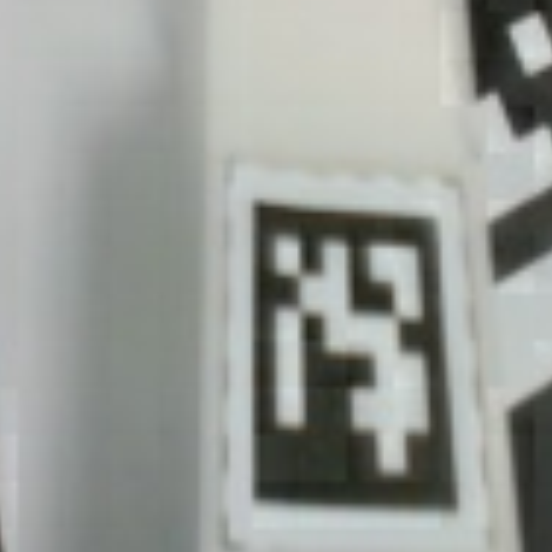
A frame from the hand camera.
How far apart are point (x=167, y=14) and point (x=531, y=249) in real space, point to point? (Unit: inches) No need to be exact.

About 2 inches.

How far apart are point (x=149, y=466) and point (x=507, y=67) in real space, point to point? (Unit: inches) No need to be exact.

About 3 inches.

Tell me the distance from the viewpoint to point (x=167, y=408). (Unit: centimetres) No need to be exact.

About 12 centimetres.

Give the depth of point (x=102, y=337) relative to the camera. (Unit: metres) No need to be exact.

About 0.12 metres.

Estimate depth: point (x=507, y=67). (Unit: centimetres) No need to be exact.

About 15 centimetres.

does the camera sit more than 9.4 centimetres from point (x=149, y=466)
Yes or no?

Yes.

